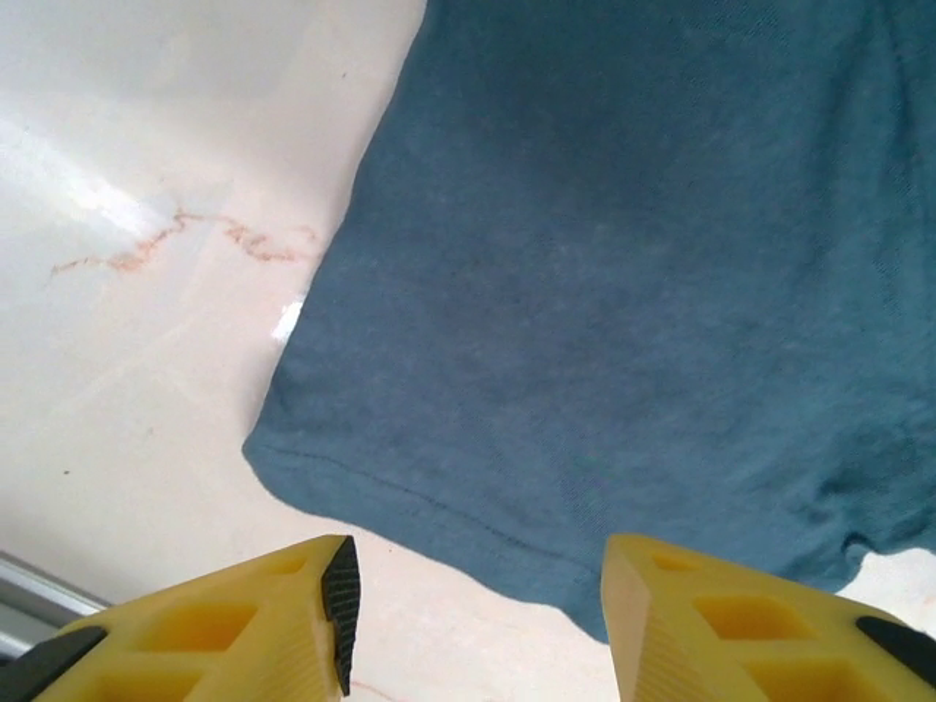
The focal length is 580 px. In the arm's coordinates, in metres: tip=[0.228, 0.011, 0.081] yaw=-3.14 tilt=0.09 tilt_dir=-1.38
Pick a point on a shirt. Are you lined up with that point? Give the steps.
Shirt: at (629, 265)
Going straight down, the gripper lands at: (480, 390)
Offset right in the image ~ 0.037 m
Offset up in the image ~ 0.034 m
Image right, in the arm's axes = (cos(yaw), sin(yaw)) = (cos(-3.14), sin(-3.14)) = (-1.000, -0.002)
Image up, in the arm's axes = (-sin(yaw), cos(yaw)) = (0.002, -1.000)
Move = offset right * image right + offset up * image up = 0.037 * (-1.000, -0.002) + 0.034 * (0.002, -1.000) = (-0.037, -0.034) m
Goal = tip + move = (0.228, 0.011) + (-0.037, -0.034) = (0.191, -0.023) m
Length of the move = sqrt((-0.037)**2 + (-0.034)**2) = 0.050 m
Lined up (within 0.02 m)? 0.050 >= 0.02, so no
